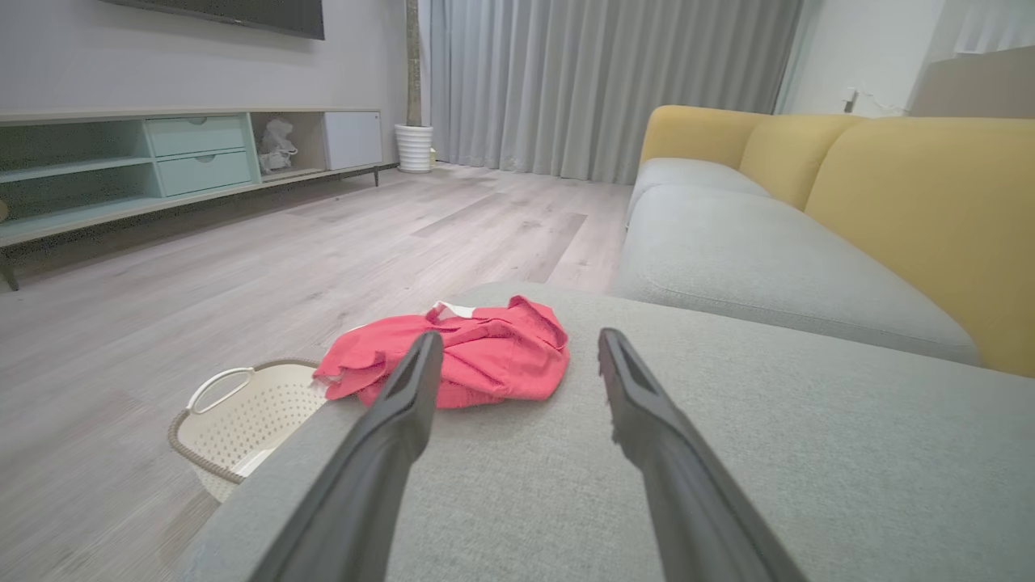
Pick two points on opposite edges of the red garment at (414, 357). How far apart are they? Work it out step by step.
True size ≈ 22.5 cm
Edge pixels: (319, 366), (565, 345)
Size in pixels = √((565 - 319)² + (366 - 345)²) = 247 px
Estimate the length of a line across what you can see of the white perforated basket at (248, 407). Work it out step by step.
True size ≈ 23.7 cm
Edge pixels: (191, 464), (297, 360)
Size in pixels = √((297 - 191)² + (464 - 360)²) = 148 px
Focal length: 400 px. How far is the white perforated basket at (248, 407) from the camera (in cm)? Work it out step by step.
Depth = focal length × true size / size in pixels = 400 × 23.7 / 148 = 64.1 cm
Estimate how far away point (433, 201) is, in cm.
255.0
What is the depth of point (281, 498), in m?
0.253
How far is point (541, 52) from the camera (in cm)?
346.7
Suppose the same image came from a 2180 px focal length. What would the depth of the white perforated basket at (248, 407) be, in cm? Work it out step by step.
Depth = focal length × true size / size in pixels = 2180 × 23.7 / 148 = 349.1 cm
